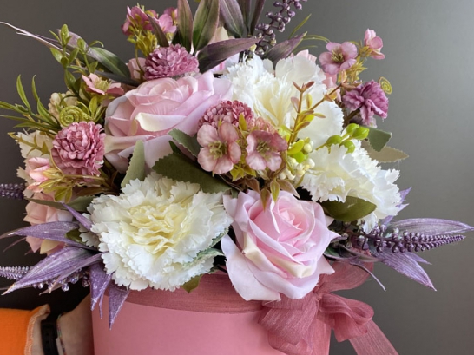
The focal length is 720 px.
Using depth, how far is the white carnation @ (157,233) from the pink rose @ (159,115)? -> 80 mm.
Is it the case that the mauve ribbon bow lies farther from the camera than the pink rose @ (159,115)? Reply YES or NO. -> YES.
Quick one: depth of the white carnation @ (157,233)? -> 488 mm.
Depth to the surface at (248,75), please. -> 500 mm.
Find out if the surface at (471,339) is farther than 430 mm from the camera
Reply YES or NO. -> YES.
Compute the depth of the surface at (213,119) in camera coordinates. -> 468 mm.
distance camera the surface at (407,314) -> 791 mm.
